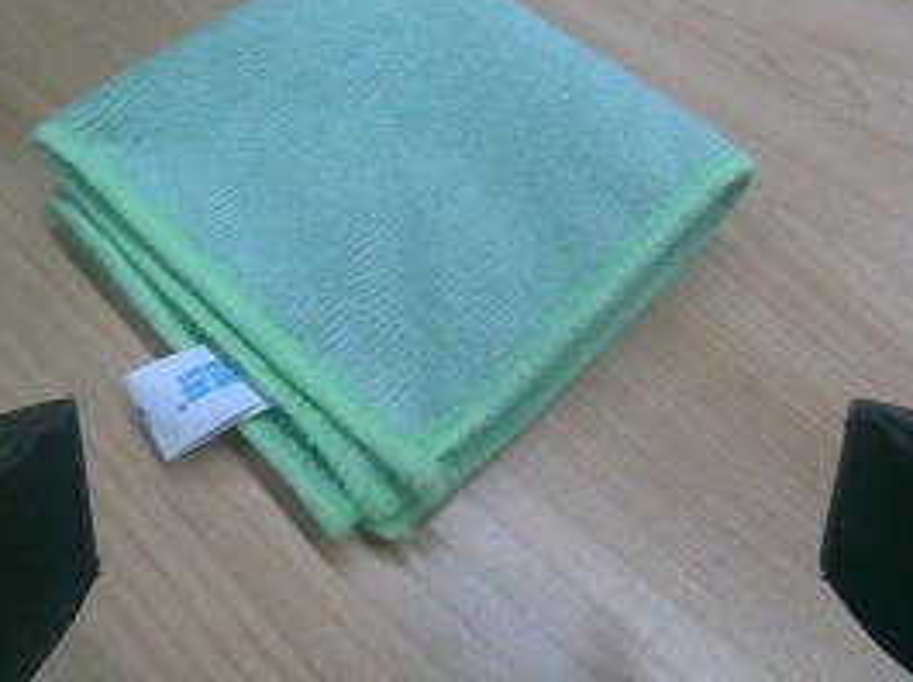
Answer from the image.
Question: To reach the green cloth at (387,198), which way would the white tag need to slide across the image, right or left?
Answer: Right.

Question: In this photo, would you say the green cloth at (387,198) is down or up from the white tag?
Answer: Up.

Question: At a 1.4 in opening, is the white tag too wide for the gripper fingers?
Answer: No.

